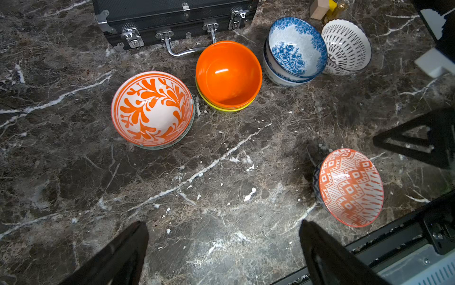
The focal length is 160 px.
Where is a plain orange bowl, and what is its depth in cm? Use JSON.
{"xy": [229, 73], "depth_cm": 30.0}
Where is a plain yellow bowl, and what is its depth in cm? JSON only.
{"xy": [221, 109], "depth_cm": 26.3}
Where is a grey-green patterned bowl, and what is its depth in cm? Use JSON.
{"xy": [188, 127], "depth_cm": 24.1}
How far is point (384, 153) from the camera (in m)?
0.345
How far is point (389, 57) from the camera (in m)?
0.404
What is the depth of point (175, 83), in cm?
25.6
